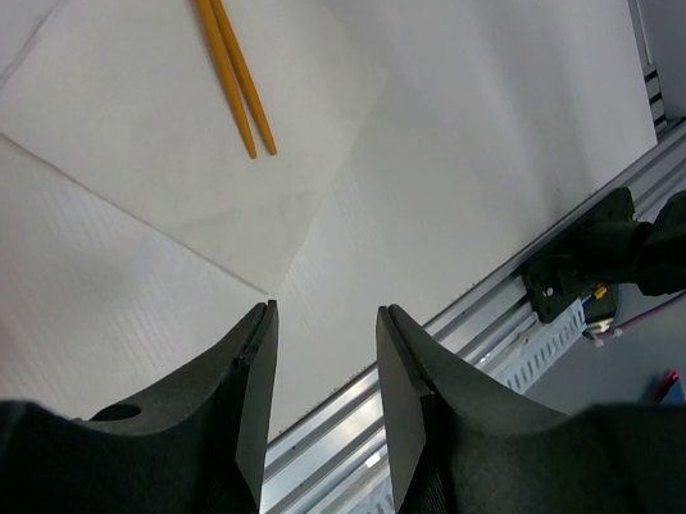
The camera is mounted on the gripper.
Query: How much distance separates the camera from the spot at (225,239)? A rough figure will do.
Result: around 34 cm
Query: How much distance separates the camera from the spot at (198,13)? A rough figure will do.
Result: around 32 cm
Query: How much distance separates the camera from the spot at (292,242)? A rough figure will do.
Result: around 36 cm
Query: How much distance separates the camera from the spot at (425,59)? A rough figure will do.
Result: around 42 cm
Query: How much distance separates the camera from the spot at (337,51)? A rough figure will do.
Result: around 38 cm
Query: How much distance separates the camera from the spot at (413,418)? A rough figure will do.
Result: around 9 cm
